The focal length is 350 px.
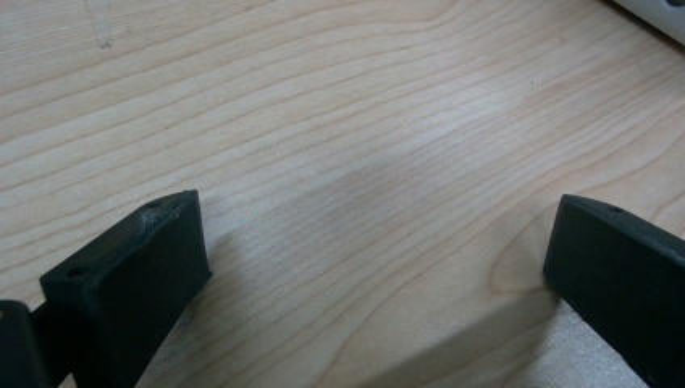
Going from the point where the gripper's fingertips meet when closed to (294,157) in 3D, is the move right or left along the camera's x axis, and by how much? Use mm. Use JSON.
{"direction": "left", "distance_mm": 25}

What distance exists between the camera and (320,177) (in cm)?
11.1

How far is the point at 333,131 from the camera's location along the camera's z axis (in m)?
0.118

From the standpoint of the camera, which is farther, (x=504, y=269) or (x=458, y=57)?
(x=458, y=57)

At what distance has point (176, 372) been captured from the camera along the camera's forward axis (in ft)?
0.294

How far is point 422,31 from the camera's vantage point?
0.447 feet

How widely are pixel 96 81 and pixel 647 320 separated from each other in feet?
0.557

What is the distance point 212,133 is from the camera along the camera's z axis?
0.117 meters

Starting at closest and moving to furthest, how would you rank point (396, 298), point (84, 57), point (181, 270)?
1. point (181, 270)
2. point (396, 298)
3. point (84, 57)

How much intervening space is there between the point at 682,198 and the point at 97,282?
156 mm

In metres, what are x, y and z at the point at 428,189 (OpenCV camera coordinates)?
(0.027, -0.001, 0.110)

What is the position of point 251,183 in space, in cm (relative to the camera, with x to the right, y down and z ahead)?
(-2.9, -0.3, 11.0)

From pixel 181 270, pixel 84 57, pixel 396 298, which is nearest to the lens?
pixel 181 270

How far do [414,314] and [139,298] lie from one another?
0.219ft

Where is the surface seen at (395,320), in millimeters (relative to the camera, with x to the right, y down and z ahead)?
(14, 34, 95)

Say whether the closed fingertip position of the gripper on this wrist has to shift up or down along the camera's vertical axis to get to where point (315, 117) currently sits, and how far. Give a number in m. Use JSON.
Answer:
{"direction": "up", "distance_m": 0.034}

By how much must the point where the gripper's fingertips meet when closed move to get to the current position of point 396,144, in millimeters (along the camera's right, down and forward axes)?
(8, -24, 3)

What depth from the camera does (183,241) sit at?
0.247ft

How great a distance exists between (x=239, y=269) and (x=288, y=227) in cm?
1.8

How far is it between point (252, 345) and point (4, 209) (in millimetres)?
88

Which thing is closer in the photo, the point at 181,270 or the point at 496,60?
the point at 181,270

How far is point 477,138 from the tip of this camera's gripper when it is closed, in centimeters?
4.5

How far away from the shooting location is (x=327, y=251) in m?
0.102

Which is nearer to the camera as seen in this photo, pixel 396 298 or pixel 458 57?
pixel 396 298

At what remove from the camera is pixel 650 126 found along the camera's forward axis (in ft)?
0.396

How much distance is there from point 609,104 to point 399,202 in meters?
0.086

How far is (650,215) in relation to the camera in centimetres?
10.8
